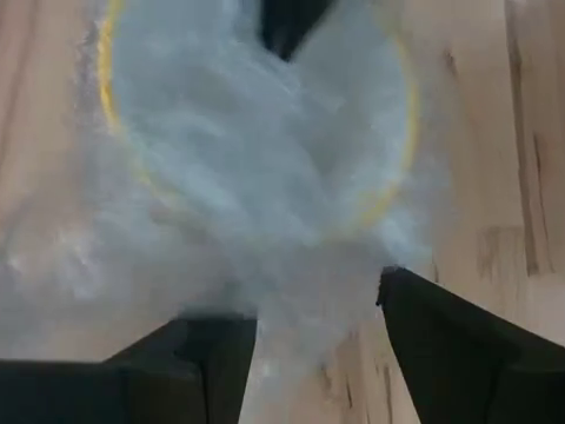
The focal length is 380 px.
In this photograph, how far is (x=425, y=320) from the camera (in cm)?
7.9

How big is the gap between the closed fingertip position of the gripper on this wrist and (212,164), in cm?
9.0

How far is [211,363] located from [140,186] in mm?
133

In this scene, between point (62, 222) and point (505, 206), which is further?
point (505, 206)

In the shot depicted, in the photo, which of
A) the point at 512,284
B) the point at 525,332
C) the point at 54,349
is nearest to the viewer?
the point at 525,332

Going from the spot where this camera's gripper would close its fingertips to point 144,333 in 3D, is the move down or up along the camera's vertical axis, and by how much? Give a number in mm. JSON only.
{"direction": "down", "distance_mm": 38}

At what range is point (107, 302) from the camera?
17.4cm

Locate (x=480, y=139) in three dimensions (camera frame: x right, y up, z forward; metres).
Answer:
(0.135, 0.049, 0.260)

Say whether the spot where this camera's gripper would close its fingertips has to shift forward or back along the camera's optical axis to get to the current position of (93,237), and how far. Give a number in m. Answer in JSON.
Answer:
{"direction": "forward", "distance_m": 0.065}

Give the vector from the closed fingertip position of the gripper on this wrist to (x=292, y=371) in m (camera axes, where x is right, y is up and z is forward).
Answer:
(-0.005, -0.063, 0.088)

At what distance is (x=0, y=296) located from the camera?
16.8cm

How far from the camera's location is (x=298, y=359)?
198 mm

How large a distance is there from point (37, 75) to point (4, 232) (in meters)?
0.078

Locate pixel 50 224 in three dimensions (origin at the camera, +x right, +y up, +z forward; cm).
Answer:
(-11.0, -0.6, 17.9)

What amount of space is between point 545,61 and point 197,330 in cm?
33.2

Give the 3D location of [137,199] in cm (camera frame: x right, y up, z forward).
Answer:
(-6.7, 0.6, 17.5)

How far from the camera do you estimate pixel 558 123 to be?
0.918 ft

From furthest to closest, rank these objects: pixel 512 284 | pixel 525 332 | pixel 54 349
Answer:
pixel 512 284, pixel 54 349, pixel 525 332

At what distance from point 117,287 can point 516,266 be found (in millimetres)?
243

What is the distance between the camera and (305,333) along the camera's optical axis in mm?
194

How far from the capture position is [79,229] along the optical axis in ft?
0.583

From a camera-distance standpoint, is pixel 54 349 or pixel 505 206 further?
pixel 505 206

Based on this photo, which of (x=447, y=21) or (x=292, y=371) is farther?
(x=447, y=21)

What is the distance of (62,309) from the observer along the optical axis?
173 mm

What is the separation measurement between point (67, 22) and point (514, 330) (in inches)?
9.06

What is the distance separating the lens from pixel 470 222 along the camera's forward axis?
0.811 feet

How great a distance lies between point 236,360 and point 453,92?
0.247 m
